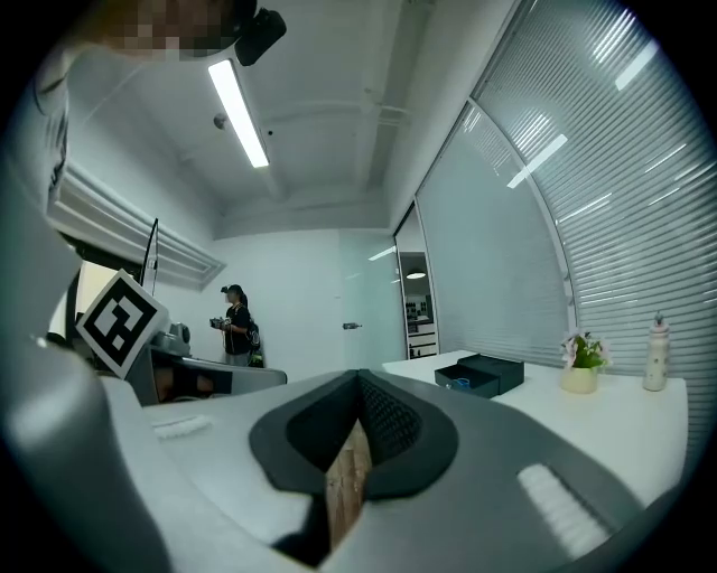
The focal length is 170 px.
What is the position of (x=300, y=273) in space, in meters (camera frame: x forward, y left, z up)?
(2.545, 0.907, 0.168)

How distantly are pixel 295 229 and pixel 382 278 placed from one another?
1.722 m

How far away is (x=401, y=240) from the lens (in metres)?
3.015

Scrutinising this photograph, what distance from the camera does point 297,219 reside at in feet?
9.561

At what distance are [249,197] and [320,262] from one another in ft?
7.191

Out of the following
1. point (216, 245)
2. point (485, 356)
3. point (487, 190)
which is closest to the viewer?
point (485, 356)

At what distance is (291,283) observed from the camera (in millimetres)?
2505

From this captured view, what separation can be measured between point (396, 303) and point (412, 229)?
1.504 metres

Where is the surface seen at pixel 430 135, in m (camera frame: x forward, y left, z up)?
(1.269, -0.699, 1.457)

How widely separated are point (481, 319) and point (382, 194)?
9.946 ft

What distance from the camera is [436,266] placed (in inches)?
60.14

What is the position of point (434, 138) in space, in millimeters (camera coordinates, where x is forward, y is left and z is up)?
(1226, -706, 1384)

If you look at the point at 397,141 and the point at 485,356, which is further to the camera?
the point at 397,141

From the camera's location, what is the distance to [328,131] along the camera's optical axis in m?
2.007

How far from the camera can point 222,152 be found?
181.5 centimetres

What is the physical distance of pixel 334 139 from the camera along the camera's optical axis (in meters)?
2.151

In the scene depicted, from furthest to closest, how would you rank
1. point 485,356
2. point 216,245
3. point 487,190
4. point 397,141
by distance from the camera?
point 216,245, point 397,141, point 487,190, point 485,356

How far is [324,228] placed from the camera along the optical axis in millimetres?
2765

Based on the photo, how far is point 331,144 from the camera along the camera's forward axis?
2240 mm

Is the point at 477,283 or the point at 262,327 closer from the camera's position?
the point at 477,283

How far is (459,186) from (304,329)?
2.489m

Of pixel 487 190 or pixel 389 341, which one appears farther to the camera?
pixel 389 341

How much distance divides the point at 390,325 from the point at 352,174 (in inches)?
110.41
